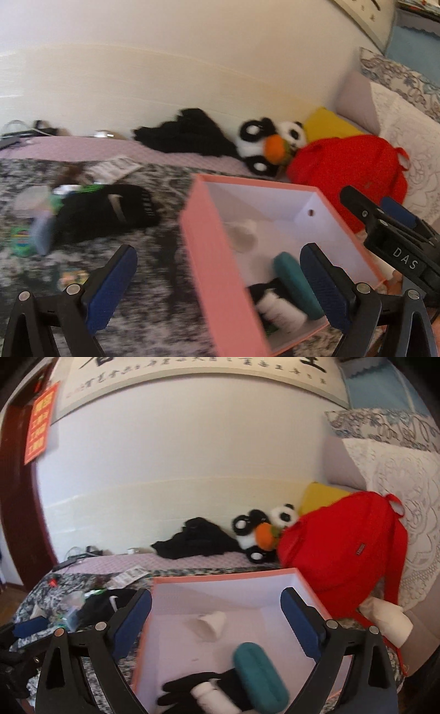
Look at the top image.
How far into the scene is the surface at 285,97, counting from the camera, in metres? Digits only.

0.745

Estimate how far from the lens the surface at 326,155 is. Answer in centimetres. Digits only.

55.5

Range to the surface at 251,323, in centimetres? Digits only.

16.5

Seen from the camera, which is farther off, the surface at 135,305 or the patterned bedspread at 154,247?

patterned bedspread at 154,247

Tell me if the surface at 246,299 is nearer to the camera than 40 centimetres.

yes

